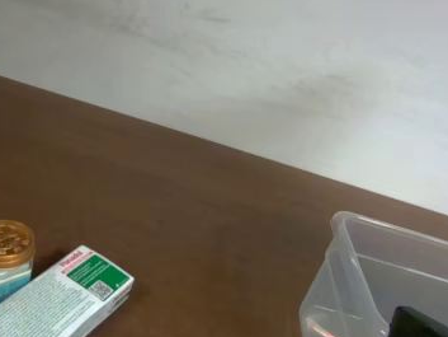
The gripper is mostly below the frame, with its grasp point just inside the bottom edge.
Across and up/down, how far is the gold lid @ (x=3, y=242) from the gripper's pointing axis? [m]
Left 0.122 m, down 0.078 m.
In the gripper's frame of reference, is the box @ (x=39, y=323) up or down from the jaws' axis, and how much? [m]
Down 0.112 m.
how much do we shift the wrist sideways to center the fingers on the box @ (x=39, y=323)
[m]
Left 0.091 m.
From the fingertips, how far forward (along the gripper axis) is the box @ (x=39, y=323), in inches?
4.5 in.
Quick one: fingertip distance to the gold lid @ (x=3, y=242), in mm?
209 mm.
